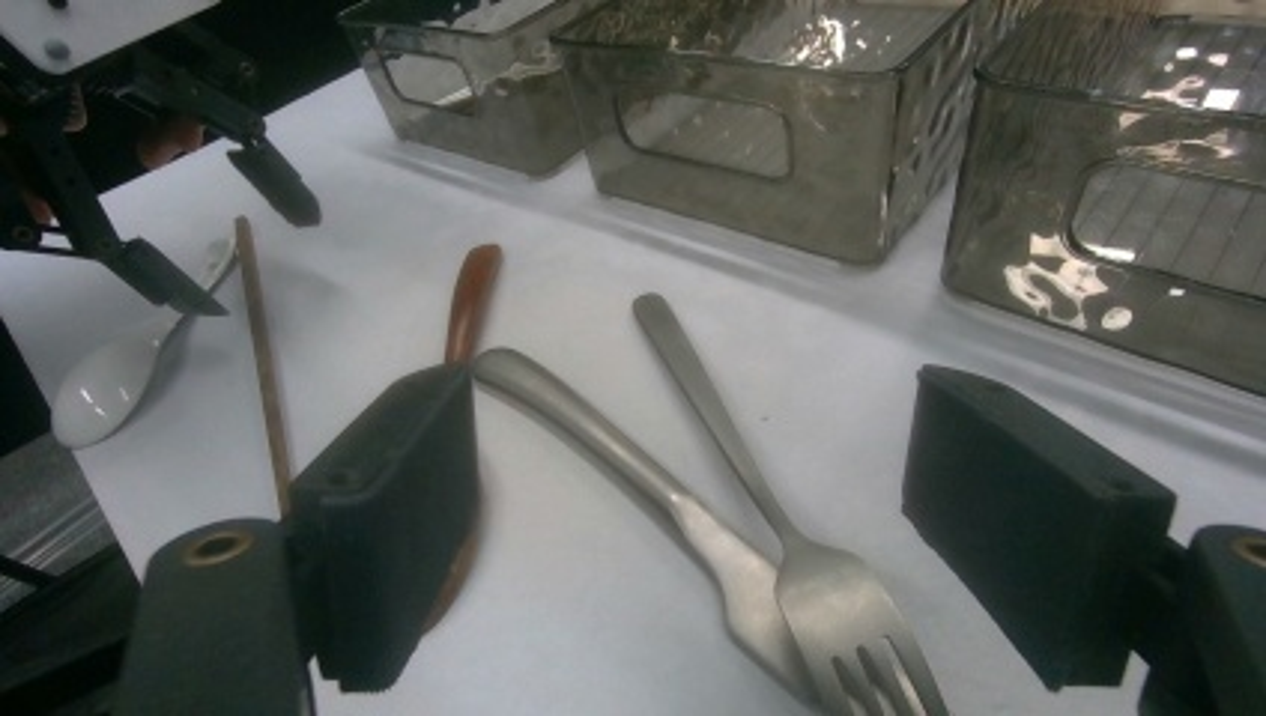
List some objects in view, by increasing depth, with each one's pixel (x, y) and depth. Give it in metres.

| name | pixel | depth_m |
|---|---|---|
| silver metal fork | [858, 648] | 0.136 |
| silver butter knife | [744, 580] | 0.171 |
| clear gray plastic bin | [825, 126] | 0.218 |
| clear gray plastic bin | [1112, 186] | 0.250 |
| brown wooden spoon | [479, 272] | 0.284 |
| white ceramic spoon | [105, 386] | 0.292 |
| wooden chopstick | [255, 302] | 0.316 |
| clear gray plastic bin | [476, 79] | 0.325 |

